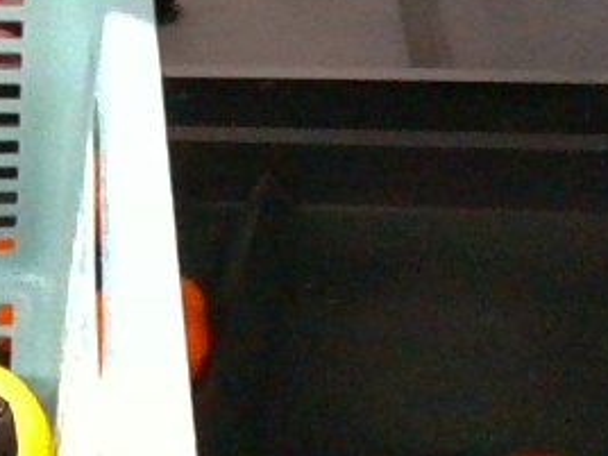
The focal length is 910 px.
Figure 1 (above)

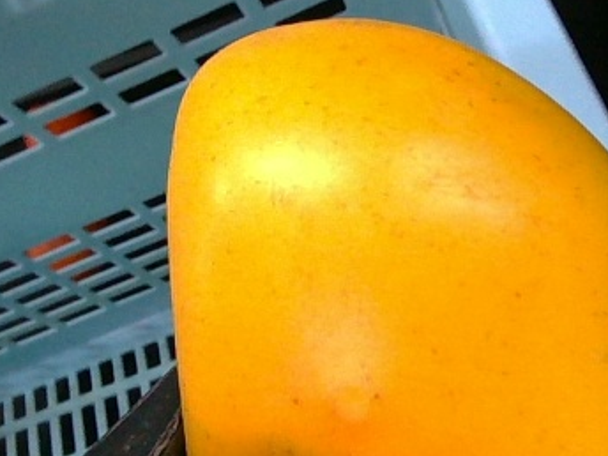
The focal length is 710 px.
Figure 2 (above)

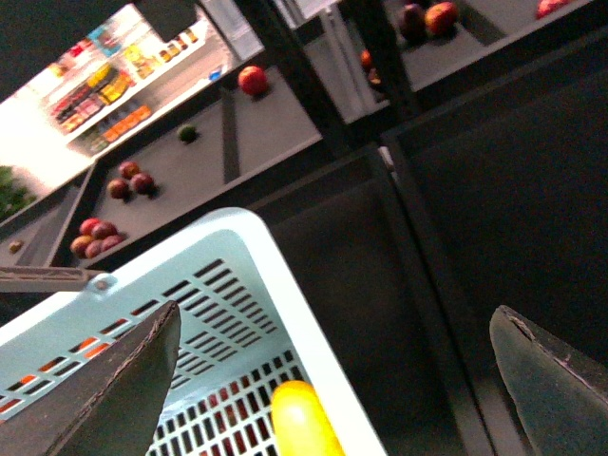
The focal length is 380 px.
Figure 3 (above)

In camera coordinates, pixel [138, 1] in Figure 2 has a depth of 8.4 inches.
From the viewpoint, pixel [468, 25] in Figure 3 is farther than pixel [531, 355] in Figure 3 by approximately 34.8 inches.
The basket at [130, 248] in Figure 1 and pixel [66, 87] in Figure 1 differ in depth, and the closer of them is the basket at [130, 248] in Figure 1.
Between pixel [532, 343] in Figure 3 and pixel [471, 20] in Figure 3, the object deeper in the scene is pixel [471, 20] in Figure 3.
